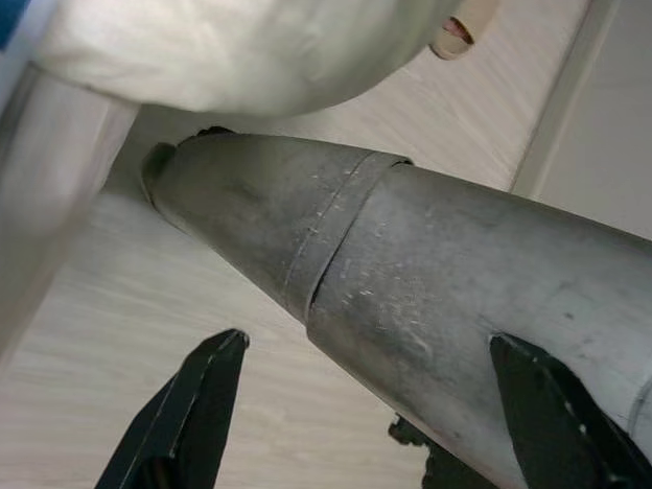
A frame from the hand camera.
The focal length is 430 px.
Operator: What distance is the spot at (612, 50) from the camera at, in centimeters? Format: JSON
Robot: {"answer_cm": 89.5}
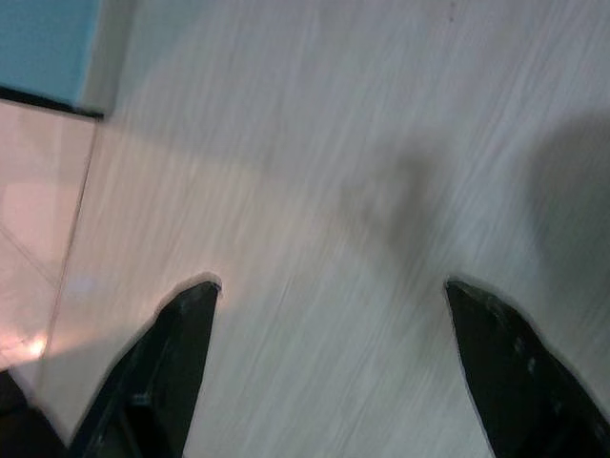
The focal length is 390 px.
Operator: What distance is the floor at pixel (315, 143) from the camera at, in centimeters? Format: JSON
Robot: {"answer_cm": 54.5}
